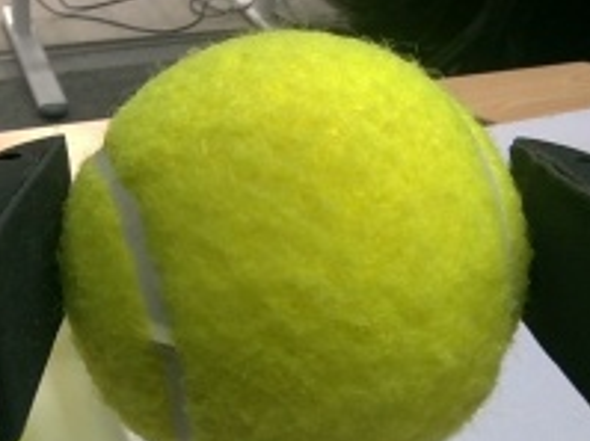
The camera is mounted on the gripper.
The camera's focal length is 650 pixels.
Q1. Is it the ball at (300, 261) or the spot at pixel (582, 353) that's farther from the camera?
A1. the spot at pixel (582, 353)

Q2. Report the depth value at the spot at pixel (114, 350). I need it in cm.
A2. 7.3 centimetres

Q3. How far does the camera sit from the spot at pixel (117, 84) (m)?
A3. 1.755 metres

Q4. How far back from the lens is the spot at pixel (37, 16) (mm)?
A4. 1932 millimetres

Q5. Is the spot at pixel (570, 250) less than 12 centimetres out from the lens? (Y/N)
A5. Y

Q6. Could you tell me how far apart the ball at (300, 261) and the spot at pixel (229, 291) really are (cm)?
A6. 0.8 centimetres

